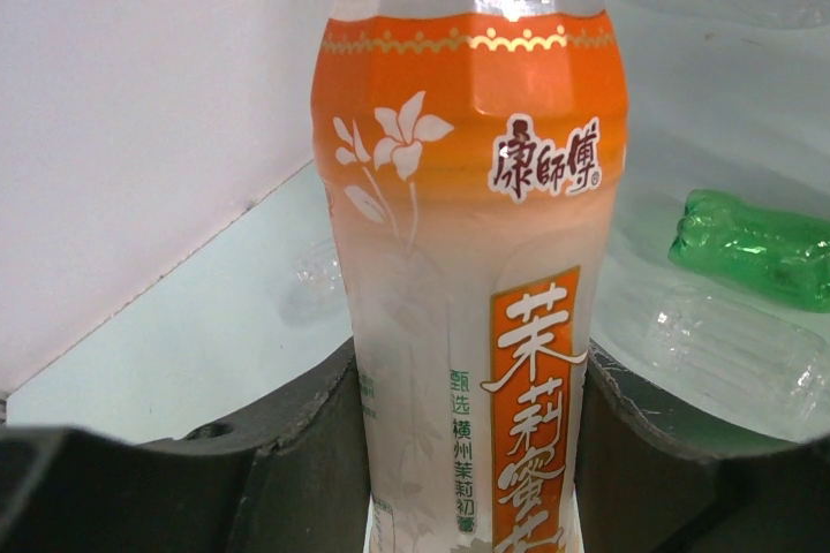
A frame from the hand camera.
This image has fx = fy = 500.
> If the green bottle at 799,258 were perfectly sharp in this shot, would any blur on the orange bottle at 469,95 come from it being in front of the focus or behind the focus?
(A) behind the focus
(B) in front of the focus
B
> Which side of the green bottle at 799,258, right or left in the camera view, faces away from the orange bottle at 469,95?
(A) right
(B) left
A
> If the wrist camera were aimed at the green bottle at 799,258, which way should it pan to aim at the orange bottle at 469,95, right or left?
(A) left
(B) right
A
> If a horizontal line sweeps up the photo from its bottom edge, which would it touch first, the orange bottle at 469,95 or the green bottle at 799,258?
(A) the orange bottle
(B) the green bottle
B
